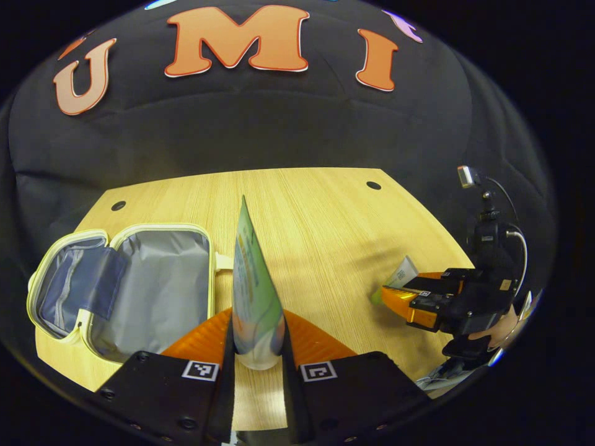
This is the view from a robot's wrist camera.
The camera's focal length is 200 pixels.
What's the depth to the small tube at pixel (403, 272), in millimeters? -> 265 mm
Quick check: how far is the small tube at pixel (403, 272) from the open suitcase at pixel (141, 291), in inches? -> 17.9 in
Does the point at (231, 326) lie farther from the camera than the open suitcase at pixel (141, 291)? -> no
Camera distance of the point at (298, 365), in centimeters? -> 6.7 cm
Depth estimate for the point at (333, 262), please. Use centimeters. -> 40.0 cm
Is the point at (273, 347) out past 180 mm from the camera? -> no
